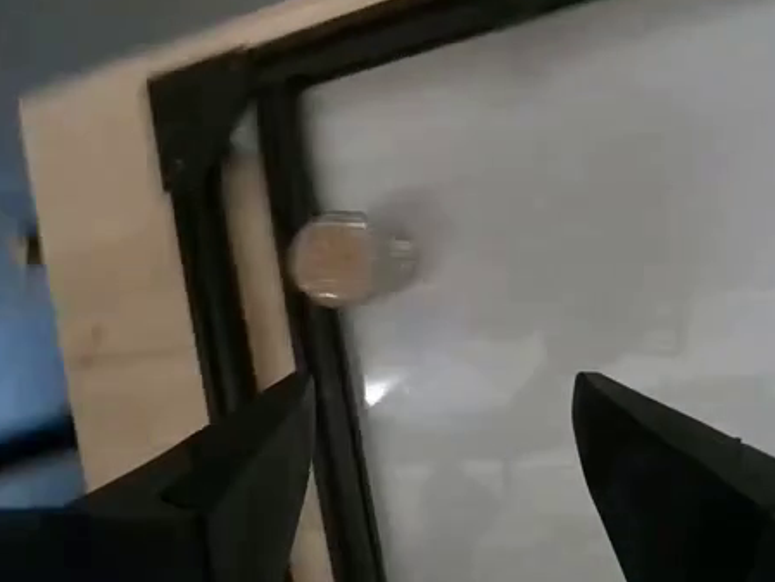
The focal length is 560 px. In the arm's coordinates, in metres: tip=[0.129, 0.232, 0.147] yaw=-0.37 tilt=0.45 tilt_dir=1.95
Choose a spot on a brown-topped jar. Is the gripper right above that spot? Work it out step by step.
Brown-topped jar: at (344, 261)
Where the gripper would land: (529, 336)
Error right in the image ≈ -0.071 m
Error up in the image ≈ 0.034 m
Image right, in the arm's axes = (cos(yaw), sin(yaw)) = (cos(-0.37), sin(-0.37)) = (0.932, -0.362)
Image up, in the arm's axes = (-sin(yaw), cos(yaw)) = (0.362, 0.932)
Move = error right · image right + error up · image up = -0.071 · (0.932, -0.362) + 0.034 · (0.362, 0.932) = (-0.054, 0.057) m
Goal = tip + move = (0.129, 0.232) + (-0.054, 0.057) = (0.075, 0.289) m
Length of the move = √((-0.054)² + 0.057²) = 0.079 m
Lined up (within 0.02 m)? 0.079 ≥ 0.02, so no
